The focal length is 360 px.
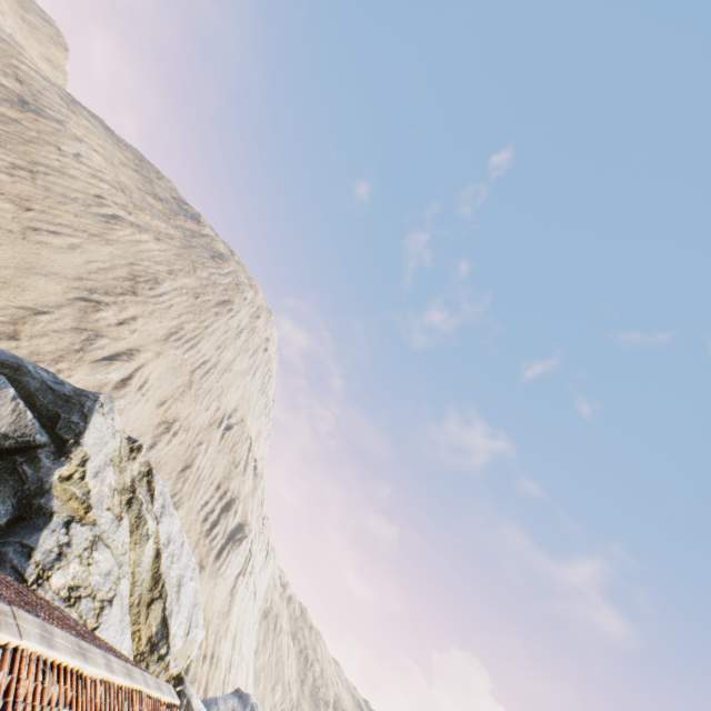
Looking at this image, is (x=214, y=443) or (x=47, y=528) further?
(x=214, y=443)

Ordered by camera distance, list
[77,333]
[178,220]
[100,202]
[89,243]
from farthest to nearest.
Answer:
1. [178,220]
2. [100,202]
3. [89,243]
4. [77,333]

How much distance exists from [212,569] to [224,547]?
3129mm

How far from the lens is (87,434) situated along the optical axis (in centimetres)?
1387

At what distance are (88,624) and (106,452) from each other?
19.5 ft

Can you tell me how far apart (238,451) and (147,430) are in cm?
1899

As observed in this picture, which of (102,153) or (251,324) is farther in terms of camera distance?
(251,324)

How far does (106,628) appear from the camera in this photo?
37.1 feet

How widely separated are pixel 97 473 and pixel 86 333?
22.7 meters

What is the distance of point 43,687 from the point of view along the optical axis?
4.05 m

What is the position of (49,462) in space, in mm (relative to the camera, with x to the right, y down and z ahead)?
(-10620, 3720, 12336)

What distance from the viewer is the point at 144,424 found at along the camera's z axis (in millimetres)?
35031

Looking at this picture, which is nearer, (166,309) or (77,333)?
(77,333)

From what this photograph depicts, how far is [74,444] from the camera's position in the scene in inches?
525

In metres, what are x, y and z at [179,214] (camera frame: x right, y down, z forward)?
(-32.97, -26.31, 66.56)

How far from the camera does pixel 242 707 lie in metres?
18.2

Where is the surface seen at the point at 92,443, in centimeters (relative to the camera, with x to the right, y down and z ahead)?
(-1031, 346, 1395)

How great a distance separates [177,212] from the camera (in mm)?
66688

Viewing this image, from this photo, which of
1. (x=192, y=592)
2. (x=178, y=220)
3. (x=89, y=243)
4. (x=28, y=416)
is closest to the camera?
(x=28, y=416)

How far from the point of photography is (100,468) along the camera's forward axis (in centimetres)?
1378

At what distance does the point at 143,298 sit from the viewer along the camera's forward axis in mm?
41438

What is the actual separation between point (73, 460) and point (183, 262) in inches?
1890

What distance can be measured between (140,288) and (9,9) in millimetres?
68460
